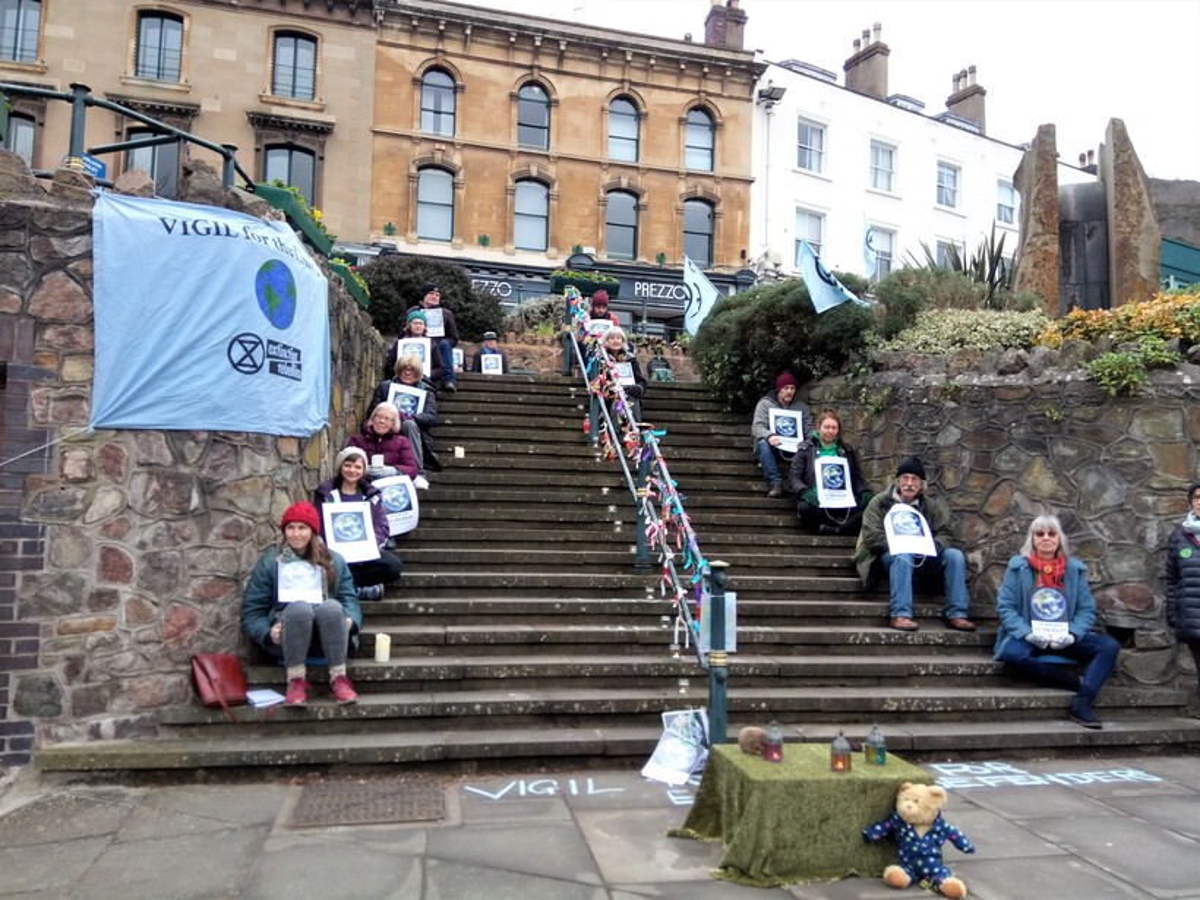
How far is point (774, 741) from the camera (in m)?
4.18
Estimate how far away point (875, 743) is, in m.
4.22
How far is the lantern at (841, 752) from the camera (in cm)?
410.2
